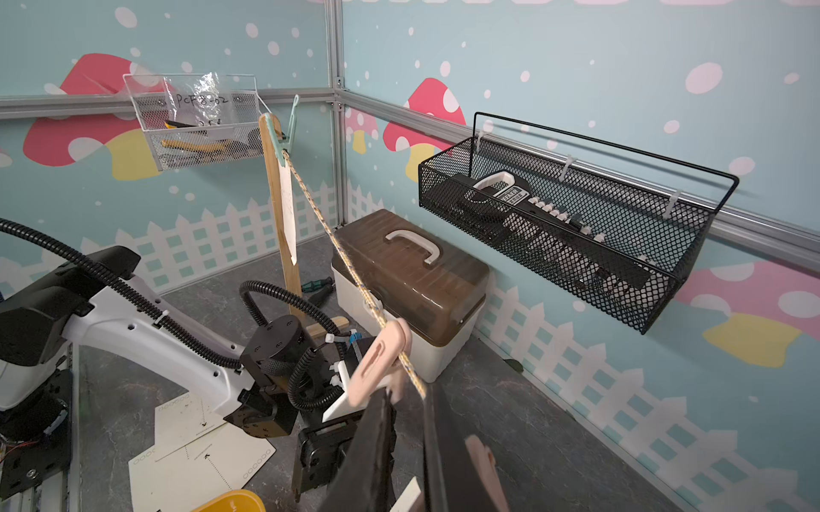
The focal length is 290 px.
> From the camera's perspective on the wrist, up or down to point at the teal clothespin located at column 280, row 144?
up
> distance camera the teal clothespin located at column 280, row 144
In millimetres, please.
around 341mm
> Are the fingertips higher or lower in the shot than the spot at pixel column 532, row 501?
higher
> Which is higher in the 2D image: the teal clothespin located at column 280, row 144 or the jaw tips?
the teal clothespin located at column 280, row 144
